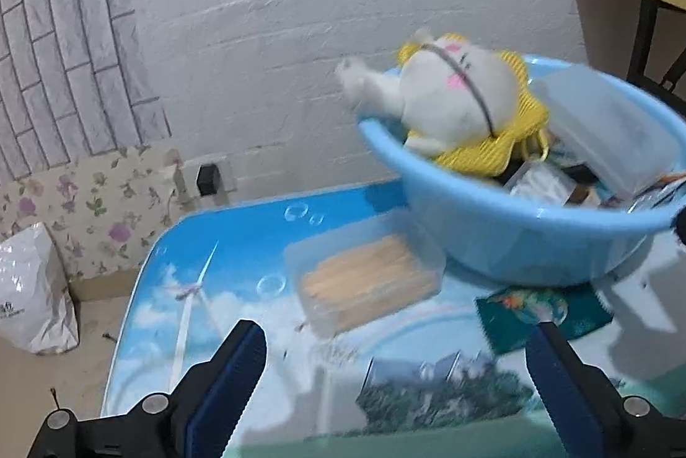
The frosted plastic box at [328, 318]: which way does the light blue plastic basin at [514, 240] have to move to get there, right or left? left
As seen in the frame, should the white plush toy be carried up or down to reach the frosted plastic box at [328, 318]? down
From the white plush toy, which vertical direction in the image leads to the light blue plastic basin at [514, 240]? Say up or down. down
